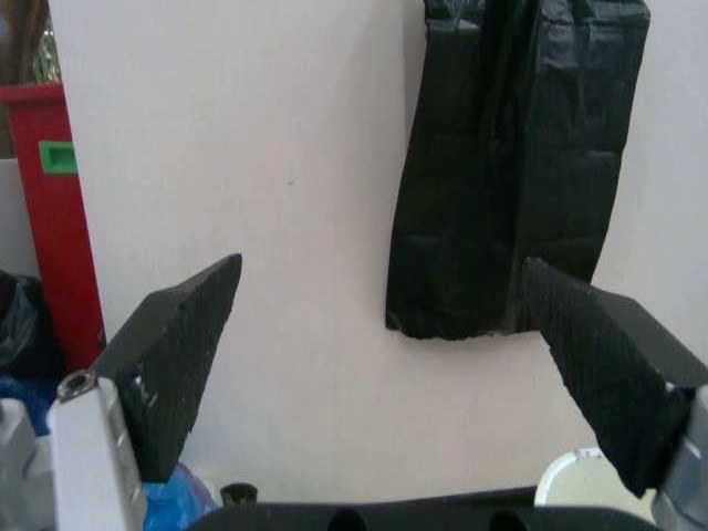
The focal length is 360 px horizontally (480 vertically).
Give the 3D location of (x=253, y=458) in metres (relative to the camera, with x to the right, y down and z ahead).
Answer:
(-0.170, 0.241, 0.606)

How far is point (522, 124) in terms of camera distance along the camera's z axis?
0.448 meters

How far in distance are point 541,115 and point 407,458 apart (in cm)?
46.7

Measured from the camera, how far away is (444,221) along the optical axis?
492 mm

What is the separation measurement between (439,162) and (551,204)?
158 mm

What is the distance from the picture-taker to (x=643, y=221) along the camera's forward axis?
1.900 ft

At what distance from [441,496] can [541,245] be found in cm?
39.6

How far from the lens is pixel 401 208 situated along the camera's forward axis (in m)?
0.491

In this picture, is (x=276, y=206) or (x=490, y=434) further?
(x=490, y=434)

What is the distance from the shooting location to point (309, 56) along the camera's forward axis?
0.463 metres

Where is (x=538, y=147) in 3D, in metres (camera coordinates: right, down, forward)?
(0.233, -0.115, 0.454)

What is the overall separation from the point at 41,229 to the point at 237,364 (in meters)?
0.399

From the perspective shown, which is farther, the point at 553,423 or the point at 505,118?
the point at 553,423

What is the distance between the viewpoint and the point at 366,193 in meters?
0.517

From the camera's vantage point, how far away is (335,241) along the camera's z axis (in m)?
0.530

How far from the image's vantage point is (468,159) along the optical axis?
0.466 m

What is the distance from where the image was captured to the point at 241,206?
1.642 ft

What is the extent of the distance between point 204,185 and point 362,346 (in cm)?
29.7

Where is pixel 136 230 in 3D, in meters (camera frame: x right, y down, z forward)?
(-0.300, -0.039, 0.492)

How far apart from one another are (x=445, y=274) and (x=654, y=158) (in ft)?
1.184

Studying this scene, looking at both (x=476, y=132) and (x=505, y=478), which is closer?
(x=476, y=132)
